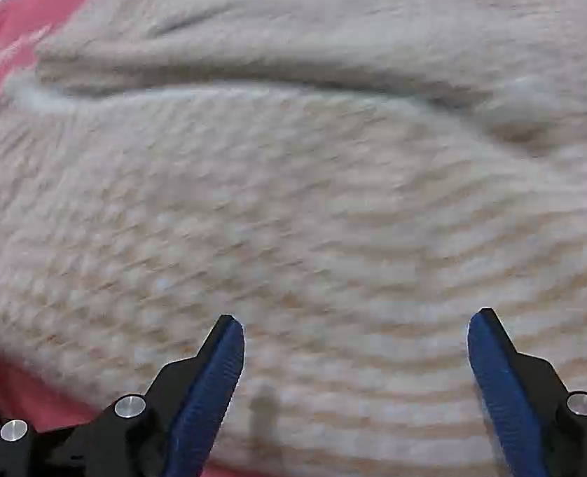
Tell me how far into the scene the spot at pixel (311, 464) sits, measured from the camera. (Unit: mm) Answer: Maybe 127mm.
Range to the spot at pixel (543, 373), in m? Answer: It's 0.078m away.
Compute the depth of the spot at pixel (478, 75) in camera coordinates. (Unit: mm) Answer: About 187mm.
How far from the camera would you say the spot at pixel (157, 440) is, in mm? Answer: Its depth is about 72mm.
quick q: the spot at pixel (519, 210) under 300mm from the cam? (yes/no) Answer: Yes
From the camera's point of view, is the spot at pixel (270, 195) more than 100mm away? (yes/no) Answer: Yes
